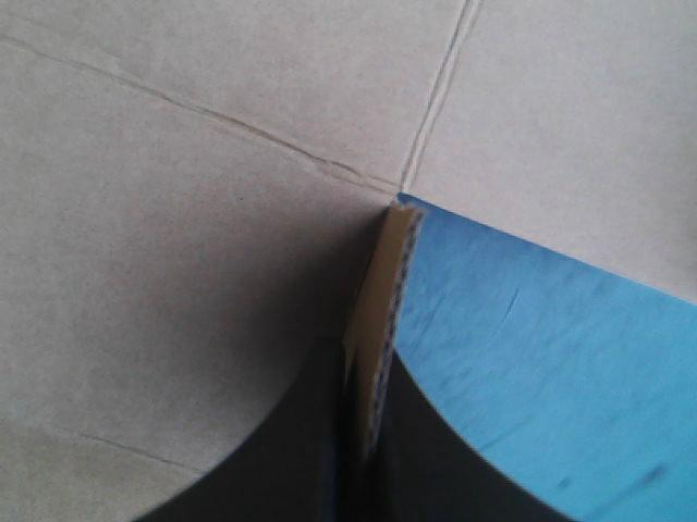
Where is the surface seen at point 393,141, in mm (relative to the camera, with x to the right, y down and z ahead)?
(16, -32, 186)

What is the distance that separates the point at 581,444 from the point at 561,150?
0.377ft

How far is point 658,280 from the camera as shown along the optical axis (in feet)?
0.676

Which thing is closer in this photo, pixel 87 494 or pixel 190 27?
pixel 190 27

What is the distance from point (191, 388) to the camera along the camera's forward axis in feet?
0.636

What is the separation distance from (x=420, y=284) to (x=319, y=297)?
0.037 metres

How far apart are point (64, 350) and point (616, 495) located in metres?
0.218

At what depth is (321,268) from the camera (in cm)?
18.9

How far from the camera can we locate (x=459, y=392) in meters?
0.203

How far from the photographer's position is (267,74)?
17.7cm

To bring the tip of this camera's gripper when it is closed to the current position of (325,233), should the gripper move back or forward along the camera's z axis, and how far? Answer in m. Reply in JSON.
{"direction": "forward", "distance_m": 0.065}

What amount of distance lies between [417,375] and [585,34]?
0.134 m

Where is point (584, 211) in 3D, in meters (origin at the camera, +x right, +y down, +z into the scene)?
(0.086, -0.009, 0.197)

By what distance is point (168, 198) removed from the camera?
18.2 cm

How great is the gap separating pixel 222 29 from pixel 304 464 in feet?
0.473

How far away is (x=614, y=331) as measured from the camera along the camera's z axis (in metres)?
0.204

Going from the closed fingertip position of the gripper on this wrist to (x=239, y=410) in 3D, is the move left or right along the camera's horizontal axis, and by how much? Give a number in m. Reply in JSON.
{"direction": "left", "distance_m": 0.041}

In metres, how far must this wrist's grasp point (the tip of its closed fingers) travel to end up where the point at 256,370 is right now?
0.081

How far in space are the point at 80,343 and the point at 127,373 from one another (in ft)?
0.063

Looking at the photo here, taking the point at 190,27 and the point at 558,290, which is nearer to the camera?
the point at 190,27

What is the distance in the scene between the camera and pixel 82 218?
18.0 centimetres

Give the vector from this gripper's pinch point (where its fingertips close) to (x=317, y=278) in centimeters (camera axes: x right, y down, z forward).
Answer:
(-1.2, -1.7, 6.7)

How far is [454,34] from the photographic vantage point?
7.13 inches

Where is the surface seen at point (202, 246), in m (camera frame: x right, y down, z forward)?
(-0.050, 0.004, 0.186)
